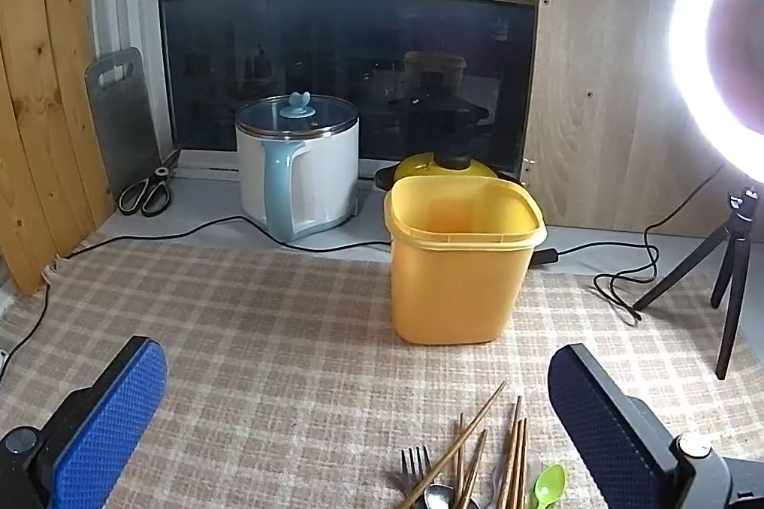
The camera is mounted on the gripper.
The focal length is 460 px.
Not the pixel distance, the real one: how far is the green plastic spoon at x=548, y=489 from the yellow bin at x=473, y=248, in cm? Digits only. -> 21.4
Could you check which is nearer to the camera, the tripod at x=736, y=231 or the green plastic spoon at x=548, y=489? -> green plastic spoon
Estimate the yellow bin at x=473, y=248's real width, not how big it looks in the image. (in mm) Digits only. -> 126
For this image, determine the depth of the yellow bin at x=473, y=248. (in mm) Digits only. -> 377
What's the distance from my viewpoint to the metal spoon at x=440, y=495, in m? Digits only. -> 0.304
